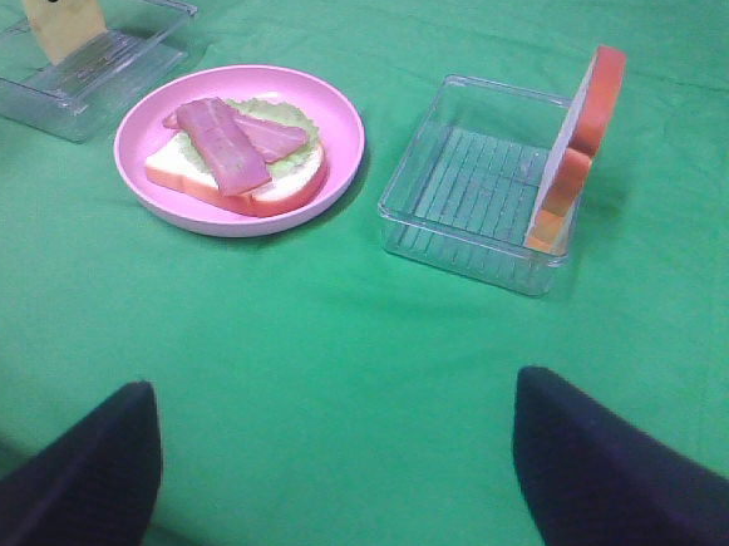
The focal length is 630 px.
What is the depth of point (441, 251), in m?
0.455
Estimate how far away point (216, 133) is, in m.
0.506
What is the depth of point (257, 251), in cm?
47.6
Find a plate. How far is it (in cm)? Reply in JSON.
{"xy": [142, 136], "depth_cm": 53.9}
